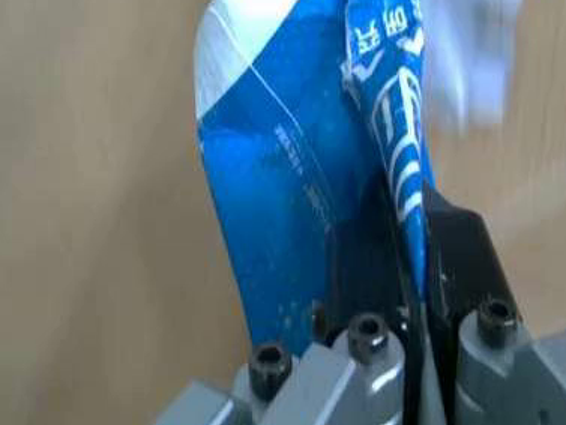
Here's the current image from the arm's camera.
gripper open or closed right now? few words Mostly closed
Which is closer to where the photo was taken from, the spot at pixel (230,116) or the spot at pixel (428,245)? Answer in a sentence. The spot at pixel (428,245) is in front.
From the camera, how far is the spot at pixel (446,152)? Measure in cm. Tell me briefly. Roughly 19.9 cm from the viewpoint.
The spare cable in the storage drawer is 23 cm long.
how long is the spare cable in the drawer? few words 23 cm
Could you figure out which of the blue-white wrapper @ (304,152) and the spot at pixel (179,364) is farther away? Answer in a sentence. That's the spot at pixel (179,364).
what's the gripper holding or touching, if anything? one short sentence It's holding a crumpled blue and white wrapper.
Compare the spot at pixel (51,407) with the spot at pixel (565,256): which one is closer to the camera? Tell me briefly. the spot at pixel (565,256)
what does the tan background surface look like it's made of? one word Wood
